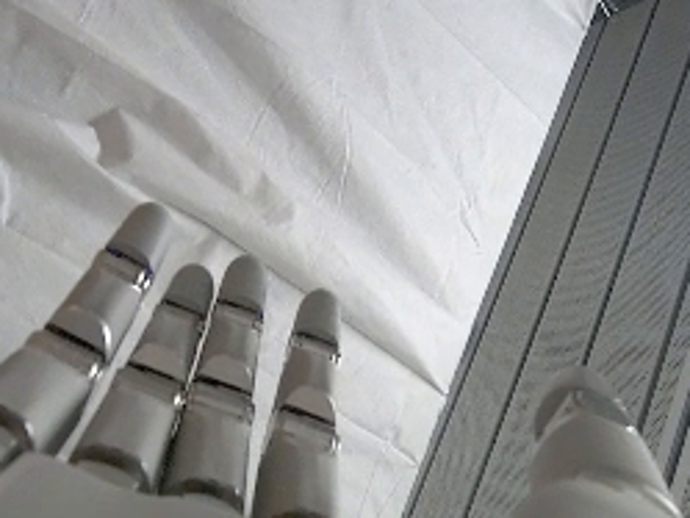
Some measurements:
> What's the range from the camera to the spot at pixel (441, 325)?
38 in
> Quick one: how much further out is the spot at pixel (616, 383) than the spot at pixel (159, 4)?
32 in
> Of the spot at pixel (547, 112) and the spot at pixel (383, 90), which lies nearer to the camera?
The spot at pixel (383, 90)
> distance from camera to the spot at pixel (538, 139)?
45 in
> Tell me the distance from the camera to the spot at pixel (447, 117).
40 in
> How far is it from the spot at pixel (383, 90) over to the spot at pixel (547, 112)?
15 in
